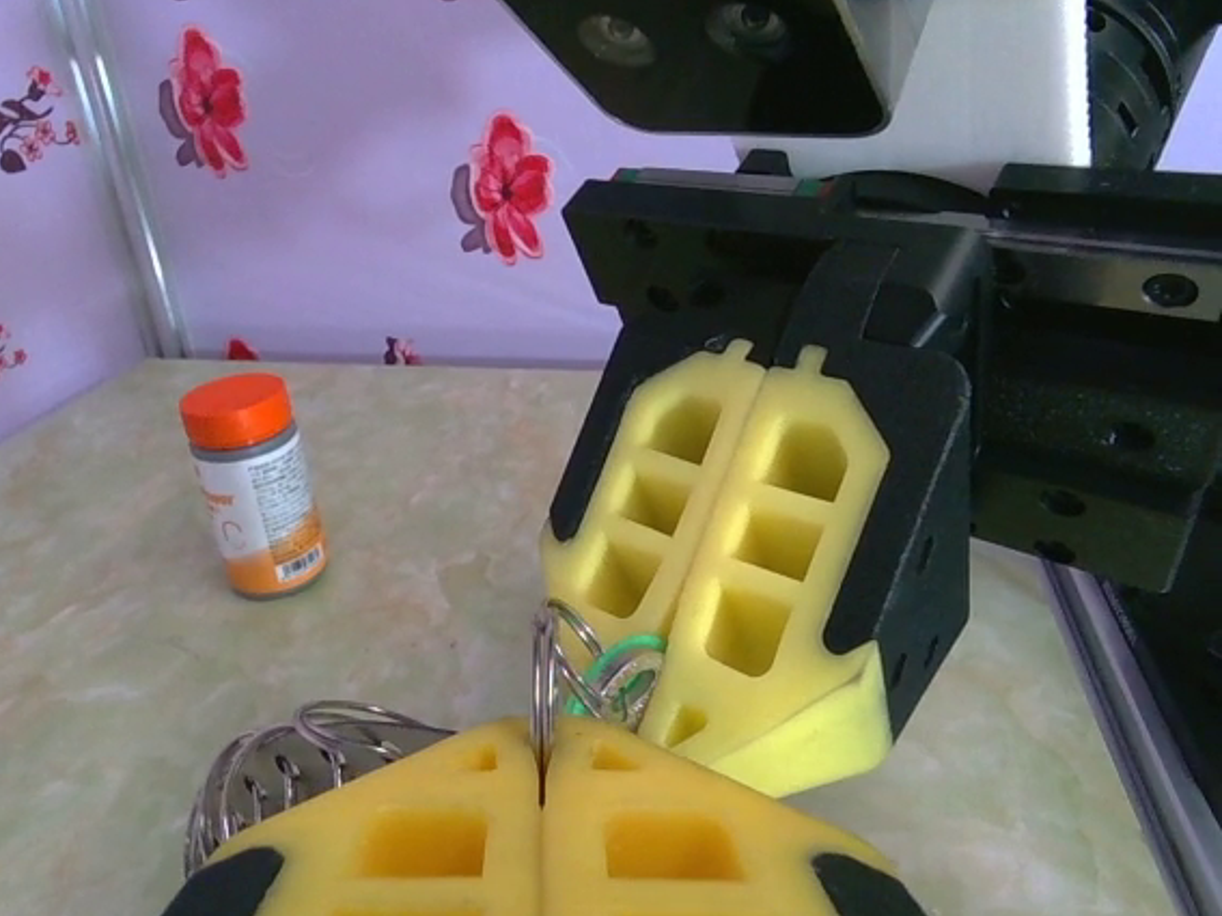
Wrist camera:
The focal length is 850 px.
Question: Tell me how wide the bottle near [238, 419] is.
1. 0.186 m 2. 0.050 m 3. 0.096 m
Answer: 2.

Question: I'd like the real length of the bottle near [238, 419], please.
1. 0.200 m 2. 0.065 m 3. 0.114 m 4. 0.037 m
Answer: 3.

